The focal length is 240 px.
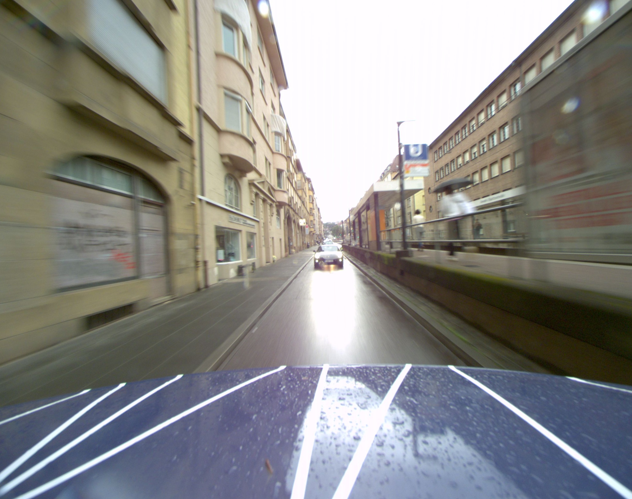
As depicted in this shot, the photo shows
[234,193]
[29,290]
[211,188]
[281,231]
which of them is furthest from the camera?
[281,231]

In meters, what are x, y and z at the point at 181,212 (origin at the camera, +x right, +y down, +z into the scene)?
(-3.97, -1.10, 7.37)

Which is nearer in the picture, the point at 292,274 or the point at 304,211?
the point at 292,274

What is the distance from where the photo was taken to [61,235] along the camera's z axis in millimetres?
4310

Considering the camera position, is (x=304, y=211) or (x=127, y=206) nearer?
(x=127, y=206)

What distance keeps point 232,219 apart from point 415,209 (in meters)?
48.3

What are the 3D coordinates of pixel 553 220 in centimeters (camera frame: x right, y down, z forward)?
(229, -28, 224)

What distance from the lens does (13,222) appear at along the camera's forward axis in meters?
3.51

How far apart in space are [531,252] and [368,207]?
34.5ft

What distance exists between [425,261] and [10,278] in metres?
8.25

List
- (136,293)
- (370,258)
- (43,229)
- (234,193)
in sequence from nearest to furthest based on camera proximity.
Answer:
(43,229) → (136,293) → (370,258) → (234,193)

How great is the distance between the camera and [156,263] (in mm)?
6643

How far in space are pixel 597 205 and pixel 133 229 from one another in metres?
7.50

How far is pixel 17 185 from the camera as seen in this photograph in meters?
3.56

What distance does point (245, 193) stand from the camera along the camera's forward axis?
13.0 meters

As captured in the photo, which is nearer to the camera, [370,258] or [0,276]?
[0,276]

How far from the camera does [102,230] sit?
5.05m

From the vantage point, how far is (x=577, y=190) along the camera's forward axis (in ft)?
6.58

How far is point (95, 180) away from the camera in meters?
5.01

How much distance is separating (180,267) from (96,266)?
2.32 meters

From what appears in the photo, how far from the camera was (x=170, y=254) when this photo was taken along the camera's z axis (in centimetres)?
689

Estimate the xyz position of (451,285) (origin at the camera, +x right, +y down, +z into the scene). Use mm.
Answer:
(2167, 573, 3822)

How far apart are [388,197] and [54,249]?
10085 millimetres
